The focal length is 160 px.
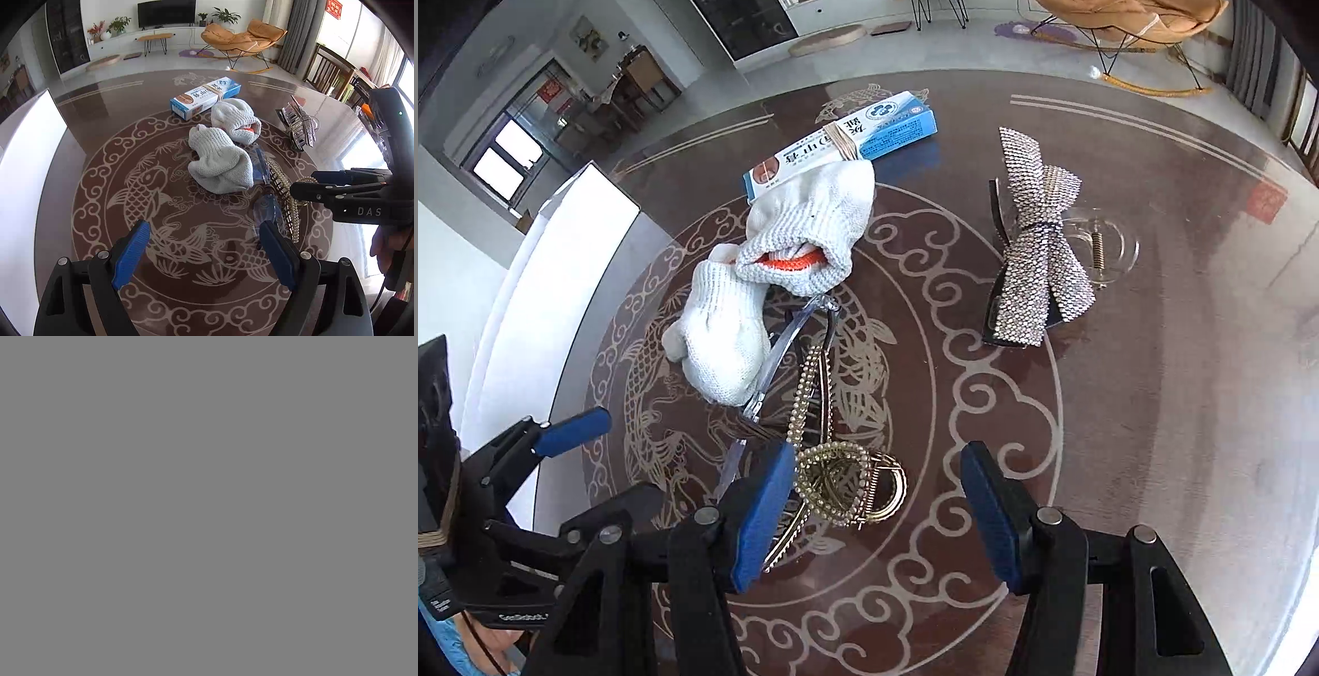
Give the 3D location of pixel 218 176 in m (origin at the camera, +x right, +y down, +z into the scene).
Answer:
(0.017, -0.002, 0.164)

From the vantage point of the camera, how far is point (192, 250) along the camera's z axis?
0.154 m

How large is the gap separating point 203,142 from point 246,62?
2180mm

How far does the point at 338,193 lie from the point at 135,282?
22.4 cm

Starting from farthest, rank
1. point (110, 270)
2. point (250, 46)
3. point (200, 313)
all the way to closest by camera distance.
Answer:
point (250, 46)
point (200, 313)
point (110, 270)

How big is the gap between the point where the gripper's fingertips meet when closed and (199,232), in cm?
4.0

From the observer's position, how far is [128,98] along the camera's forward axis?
27.8cm

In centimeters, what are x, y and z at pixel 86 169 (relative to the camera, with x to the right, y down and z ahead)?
(-17.2, -1.5, 19.1)

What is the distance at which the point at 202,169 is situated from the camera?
0.521 ft

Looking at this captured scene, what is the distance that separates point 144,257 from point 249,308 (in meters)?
0.126

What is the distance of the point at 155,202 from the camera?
0.177 metres

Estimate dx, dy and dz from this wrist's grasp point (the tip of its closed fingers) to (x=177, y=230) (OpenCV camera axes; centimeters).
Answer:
(-2.7, 2.0, 3.3)

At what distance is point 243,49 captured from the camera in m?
1.138

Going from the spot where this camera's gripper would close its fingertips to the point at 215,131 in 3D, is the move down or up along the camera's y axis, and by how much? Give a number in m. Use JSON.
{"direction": "up", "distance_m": 0.088}

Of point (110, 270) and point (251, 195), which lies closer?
point (110, 270)

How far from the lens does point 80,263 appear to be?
6.1 cm

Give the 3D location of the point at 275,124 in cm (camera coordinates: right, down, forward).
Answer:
(13.6, -10.1, 26.3)

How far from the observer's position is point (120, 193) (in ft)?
0.585

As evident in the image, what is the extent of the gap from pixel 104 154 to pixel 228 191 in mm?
185

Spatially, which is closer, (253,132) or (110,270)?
(110,270)

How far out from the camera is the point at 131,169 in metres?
0.196

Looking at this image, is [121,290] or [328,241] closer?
[121,290]

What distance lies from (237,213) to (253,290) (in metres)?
0.093

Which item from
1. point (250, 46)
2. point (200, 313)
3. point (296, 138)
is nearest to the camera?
point (200, 313)

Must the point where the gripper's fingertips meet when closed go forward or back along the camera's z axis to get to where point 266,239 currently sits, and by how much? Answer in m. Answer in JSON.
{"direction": "back", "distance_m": 0.029}

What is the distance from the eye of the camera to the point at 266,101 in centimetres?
30.1

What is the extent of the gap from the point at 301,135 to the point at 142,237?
263 mm
